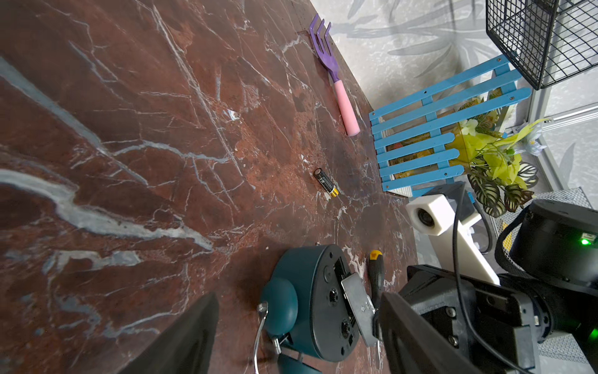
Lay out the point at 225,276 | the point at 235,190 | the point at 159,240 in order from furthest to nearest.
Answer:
the point at 235,190 → the point at 225,276 → the point at 159,240

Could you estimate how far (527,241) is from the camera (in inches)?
7.67

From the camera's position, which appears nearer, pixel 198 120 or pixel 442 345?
pixel 442 345

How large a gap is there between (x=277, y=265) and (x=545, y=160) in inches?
34.79

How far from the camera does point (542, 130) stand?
16.78 inches

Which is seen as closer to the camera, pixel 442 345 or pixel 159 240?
pixel 442 345

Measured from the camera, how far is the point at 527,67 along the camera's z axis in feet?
1.140

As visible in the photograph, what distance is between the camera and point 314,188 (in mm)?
288

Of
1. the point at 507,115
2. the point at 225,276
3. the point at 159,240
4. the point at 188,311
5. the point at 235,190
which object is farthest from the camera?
the point at 507,115

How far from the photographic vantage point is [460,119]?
1.502ft

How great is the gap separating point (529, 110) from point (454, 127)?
359mm

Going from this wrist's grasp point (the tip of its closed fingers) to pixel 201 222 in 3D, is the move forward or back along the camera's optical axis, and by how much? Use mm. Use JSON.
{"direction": "forward", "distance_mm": 61}

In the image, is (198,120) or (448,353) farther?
(198,120)

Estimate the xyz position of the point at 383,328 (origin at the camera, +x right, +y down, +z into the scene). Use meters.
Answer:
(0.040, 0.062, 0.096)

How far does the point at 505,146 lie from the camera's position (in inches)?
17.87

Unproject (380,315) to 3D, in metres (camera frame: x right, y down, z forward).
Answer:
(0.039, 0.057, 0.099)

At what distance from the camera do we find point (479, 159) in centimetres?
50.8

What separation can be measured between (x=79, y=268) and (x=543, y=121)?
68.7 cm

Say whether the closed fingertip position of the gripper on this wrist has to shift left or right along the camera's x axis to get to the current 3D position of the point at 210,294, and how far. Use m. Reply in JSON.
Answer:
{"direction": "left", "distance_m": 0.039}

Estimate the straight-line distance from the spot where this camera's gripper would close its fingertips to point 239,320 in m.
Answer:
0.095

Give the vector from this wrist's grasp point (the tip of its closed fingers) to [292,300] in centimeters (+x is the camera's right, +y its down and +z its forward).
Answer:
(-0.4, 2.8, 5.8)

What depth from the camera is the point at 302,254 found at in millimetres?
187

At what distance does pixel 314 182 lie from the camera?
0.292 meters

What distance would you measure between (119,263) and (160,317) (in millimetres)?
39

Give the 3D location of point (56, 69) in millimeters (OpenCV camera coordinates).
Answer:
(-129, -59, 112)

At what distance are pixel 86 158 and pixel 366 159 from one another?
0.472 m

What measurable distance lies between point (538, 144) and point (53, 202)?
0.700 meters
